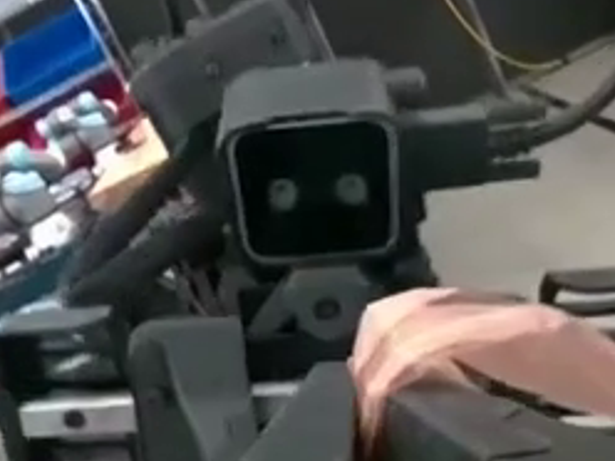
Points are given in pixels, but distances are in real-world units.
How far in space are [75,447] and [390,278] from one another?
103 mm

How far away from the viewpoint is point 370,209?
22.1 cm

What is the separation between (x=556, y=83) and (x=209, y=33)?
4729 millimetres

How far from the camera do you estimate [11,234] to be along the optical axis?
275.2 cm

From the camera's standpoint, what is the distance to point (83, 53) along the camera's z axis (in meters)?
3.387

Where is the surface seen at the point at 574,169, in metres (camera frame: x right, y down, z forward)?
(1.202, -0.272, 3.694)

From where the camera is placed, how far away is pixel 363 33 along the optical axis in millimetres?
4671

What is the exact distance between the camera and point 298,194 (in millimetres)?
218

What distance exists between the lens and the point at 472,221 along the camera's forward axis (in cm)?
371.5

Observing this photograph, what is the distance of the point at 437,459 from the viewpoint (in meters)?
0.074

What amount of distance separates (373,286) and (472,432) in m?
0.150

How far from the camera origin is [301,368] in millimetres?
218

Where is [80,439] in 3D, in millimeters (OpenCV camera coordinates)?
(-65, 60, 224)

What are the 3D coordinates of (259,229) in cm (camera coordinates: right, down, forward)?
(-1.4, 0.0, 22.3)

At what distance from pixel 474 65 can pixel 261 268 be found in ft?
15.620

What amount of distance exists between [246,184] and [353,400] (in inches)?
5.19

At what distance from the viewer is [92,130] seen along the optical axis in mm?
2873

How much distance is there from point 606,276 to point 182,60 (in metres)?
0.148
